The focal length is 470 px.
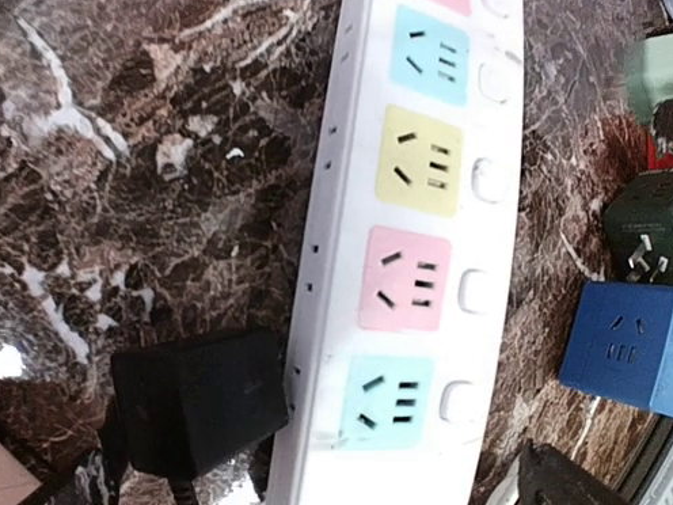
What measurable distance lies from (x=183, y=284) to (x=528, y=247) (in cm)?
16.0

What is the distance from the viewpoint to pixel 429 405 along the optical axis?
6.26 inches

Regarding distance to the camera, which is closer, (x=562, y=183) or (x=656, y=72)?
(x=656, y=72)

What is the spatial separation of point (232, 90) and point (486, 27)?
0.349 ft

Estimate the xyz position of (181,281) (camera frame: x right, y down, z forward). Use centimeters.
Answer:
(-5.4, 1.0, 15.6)

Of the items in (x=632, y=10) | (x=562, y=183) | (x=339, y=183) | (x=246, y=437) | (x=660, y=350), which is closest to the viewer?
(x=246, y=437)

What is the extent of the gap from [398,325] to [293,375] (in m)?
0.039

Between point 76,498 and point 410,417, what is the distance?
0.114 meters

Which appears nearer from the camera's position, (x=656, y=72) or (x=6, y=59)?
(x=6, y=59)

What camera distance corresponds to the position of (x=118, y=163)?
0.147 metres

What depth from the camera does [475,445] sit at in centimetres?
16.8

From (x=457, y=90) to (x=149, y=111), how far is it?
0.113 meters

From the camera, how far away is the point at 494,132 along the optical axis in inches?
6.73

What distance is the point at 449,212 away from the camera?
0.531ft

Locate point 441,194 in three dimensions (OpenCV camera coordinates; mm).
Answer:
(37, -20, 161)

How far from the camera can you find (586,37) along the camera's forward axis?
9.55 inches

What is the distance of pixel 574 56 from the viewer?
23.6 centimetres

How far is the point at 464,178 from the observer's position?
0.541 feet

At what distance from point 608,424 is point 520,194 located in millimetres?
165

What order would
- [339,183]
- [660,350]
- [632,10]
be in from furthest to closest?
[632,10]
[660,350]
[339,183]

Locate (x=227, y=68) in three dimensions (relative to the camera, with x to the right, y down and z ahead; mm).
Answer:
(-40, -68, 161)

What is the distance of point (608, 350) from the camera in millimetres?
202

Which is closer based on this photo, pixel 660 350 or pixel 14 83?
pixel 14 83
